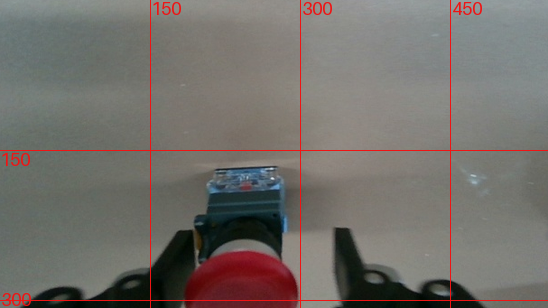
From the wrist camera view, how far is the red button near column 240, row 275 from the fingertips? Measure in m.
0.055 m

